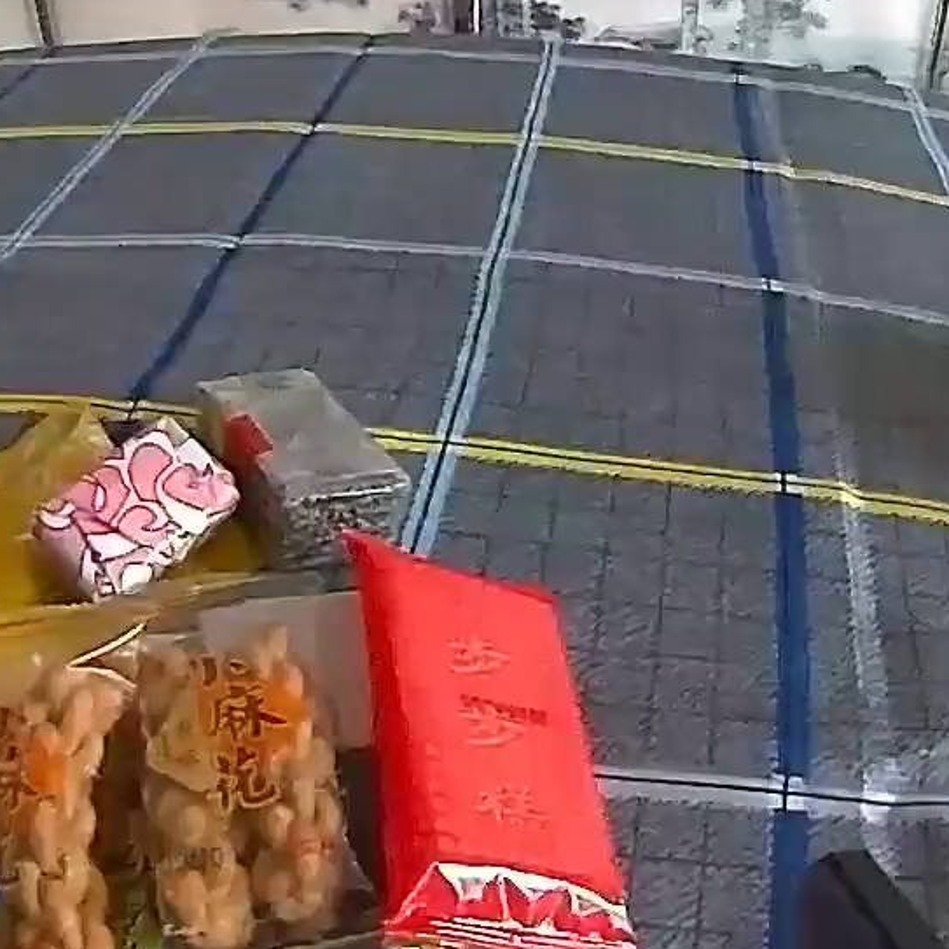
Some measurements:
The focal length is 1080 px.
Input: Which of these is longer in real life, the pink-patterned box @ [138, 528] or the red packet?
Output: red packet
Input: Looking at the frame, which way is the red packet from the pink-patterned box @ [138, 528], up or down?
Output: down
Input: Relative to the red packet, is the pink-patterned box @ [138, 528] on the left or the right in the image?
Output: left
